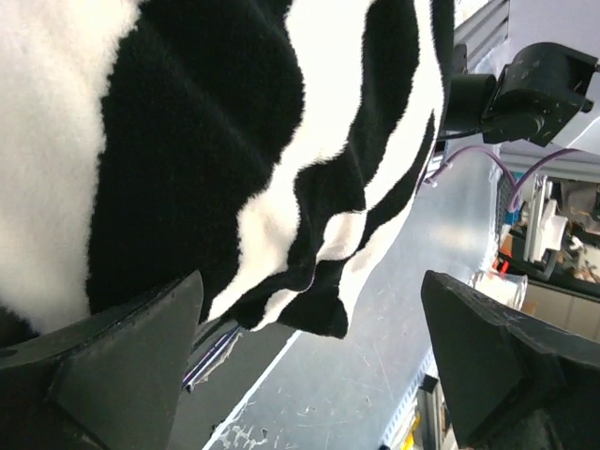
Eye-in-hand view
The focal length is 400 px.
Input: what is distance of the surface at (x=588, y=358) to the camera
In m, please.
Output: 0.065 m
Input: what is distance of the surface at (x=39, y=228) to the camera
In m, please.
Output: 0.096 m
Input: what is distance of the surface at (x=296, y=117) to the camera
In m, please.
Output: 0.146 m
